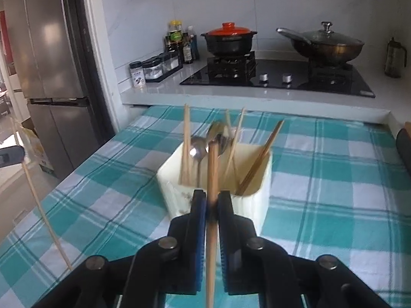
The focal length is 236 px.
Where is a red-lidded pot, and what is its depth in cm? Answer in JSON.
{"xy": [228, 40], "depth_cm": 90.9}
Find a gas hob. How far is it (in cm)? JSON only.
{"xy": [275, 77], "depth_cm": 89.0}
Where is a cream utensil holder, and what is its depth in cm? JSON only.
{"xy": [253, 176], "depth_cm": 36.6}
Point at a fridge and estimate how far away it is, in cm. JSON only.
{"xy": [46, 42], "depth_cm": 90.0}
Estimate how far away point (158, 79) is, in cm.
101.4
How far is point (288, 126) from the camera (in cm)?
66.2
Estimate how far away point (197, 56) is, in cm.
130.0
